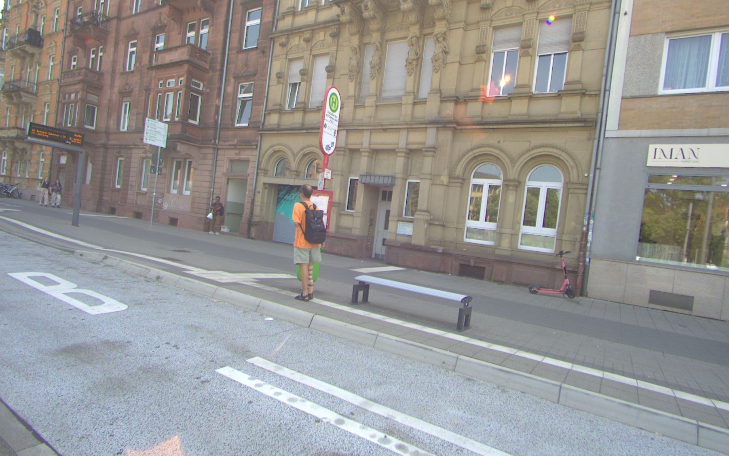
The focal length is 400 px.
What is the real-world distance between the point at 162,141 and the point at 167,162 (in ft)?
15.7

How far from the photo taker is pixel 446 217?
13.4 m

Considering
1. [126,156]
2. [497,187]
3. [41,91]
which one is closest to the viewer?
[497,187]

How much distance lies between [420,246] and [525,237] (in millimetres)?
3310

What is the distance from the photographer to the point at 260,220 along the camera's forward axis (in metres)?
18.3

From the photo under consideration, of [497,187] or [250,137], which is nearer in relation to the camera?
[497,187]

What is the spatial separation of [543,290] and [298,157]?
11.0 metres

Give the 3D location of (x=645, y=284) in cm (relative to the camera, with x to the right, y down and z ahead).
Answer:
(737, 142, 1035)

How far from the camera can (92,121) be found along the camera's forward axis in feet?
92.8

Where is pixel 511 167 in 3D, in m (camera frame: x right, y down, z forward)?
(4.57, -1.80, 12.37)

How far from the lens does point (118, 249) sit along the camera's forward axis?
10407mm

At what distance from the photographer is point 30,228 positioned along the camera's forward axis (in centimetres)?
1248

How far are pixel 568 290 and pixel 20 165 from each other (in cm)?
4269

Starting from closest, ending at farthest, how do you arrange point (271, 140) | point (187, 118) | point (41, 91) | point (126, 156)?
point (271, 140) < point (187, 118) < point (126, 156) < point (41, 91)

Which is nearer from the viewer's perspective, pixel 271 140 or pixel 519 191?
pixel 519 191

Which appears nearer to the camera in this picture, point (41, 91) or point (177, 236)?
point (177, 236)

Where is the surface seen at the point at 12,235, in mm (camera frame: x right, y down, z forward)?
(-9346, 198, 10719)

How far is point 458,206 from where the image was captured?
13.3m

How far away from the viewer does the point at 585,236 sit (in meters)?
11.1

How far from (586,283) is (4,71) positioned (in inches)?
1907

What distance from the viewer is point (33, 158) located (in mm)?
31956

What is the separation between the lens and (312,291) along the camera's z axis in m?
6.60

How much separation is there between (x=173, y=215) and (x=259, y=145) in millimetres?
6673
